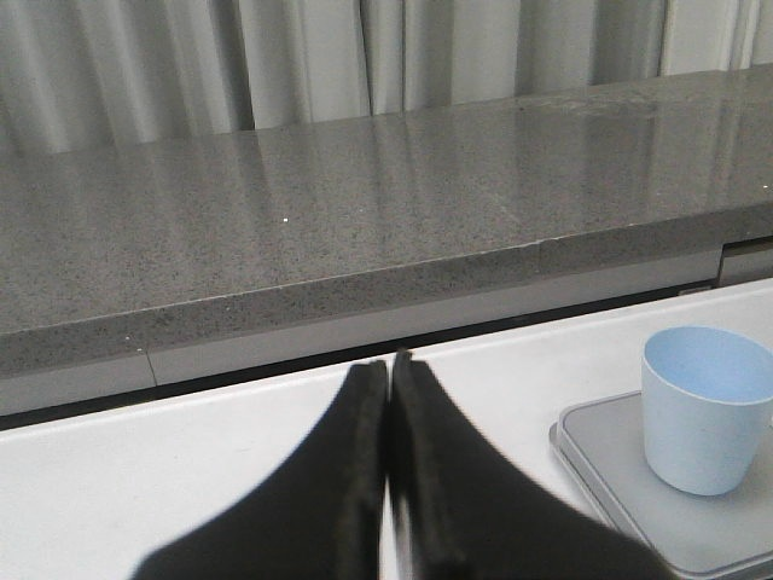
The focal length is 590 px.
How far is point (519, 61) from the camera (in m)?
1.164
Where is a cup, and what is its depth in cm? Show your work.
Pixel: (707, 377)
Opposite edges: (707, 328), (707, 494)
Size in pixels = 494 - 328 = 166 px
Actual size ~ 9.9 cm
Depth = focal length * actual size / size in pixels = 590 * 9.9 / 166 = 35.2 cm
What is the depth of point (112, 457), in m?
0.487
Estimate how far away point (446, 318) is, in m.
0.593
